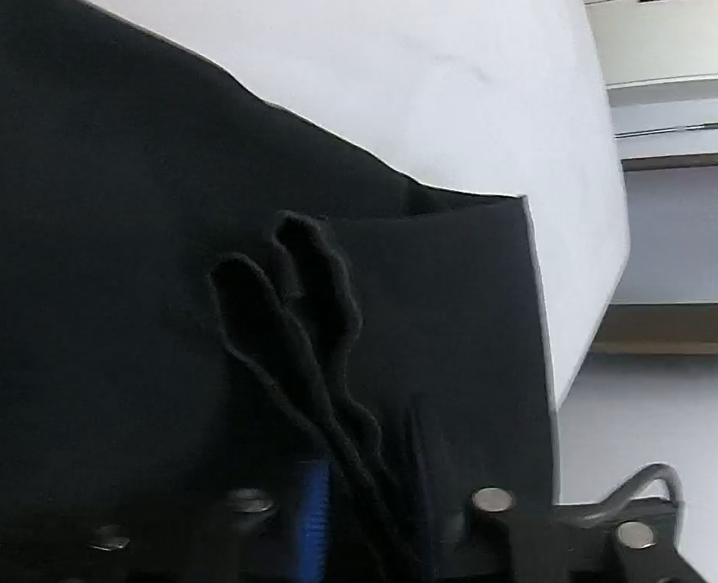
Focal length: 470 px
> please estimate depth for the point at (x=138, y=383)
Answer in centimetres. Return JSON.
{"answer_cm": 10.6}
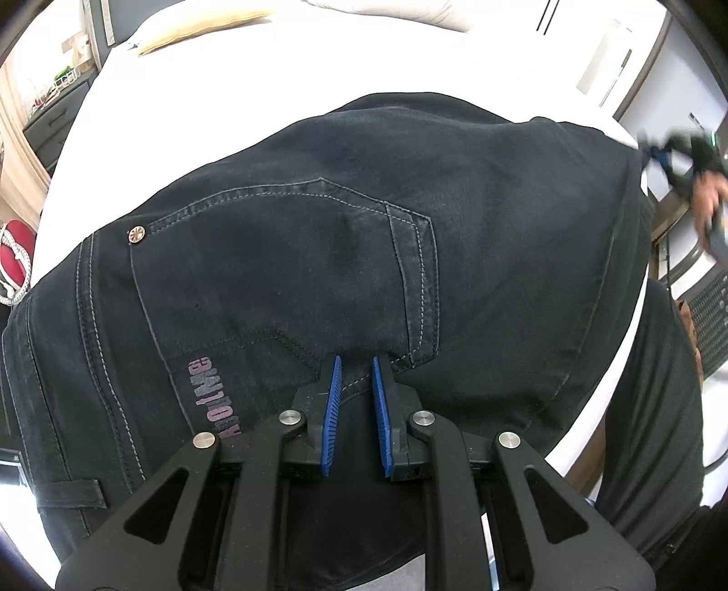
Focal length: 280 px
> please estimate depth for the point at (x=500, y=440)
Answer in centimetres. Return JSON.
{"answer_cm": 6.4}
